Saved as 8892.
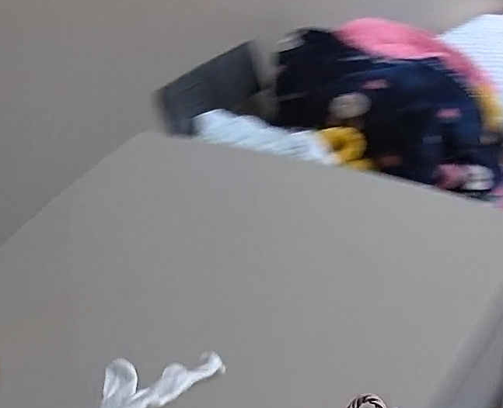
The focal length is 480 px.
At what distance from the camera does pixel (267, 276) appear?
roughly 32.0 centimeters
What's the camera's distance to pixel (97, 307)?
roughly 35.6 centimeters
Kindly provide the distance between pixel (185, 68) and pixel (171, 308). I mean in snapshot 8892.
roughly 42.1 centimeters
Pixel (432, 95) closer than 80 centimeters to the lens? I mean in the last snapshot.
yes
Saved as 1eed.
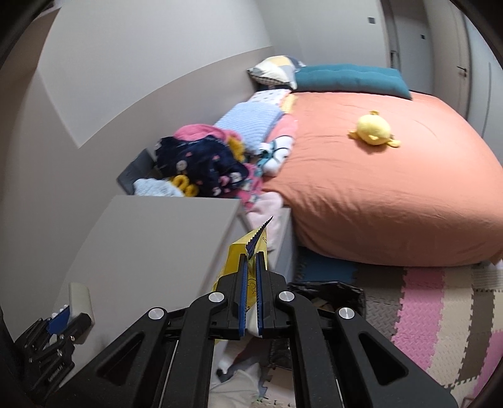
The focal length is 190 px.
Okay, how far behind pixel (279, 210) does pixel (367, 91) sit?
roughly 50.6 centimeters
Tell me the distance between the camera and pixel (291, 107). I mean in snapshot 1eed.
roughly 121.7 centimeters
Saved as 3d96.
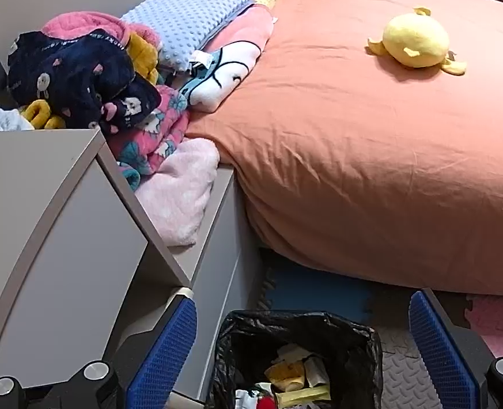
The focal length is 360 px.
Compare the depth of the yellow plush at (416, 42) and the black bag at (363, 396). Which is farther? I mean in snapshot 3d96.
the yellow plush
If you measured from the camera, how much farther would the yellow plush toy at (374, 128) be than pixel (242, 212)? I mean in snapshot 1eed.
roughly 34.9 centimeters
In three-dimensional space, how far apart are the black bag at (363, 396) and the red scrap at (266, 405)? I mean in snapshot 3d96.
roughly 25.4 centimeters
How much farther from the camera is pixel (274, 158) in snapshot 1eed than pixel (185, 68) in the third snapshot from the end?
11.9 centimeters
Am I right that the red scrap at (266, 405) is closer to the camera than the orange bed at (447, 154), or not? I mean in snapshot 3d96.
no
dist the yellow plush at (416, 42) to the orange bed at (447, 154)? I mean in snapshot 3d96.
roughly 33.3 centimeters
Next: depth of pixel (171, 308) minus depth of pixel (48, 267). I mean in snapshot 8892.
roughly -10.9 centimeters
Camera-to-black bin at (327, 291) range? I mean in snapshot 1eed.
roughly 69.2 centimeters
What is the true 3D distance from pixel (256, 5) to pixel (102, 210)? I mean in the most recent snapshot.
roughly 89.7 centimeters
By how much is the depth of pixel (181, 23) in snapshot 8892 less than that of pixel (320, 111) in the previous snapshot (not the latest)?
47.4 centimeters
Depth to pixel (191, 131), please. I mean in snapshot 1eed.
roughly 64.5 centimeters
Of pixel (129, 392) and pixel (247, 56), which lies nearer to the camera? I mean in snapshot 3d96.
pixel (129, 392)
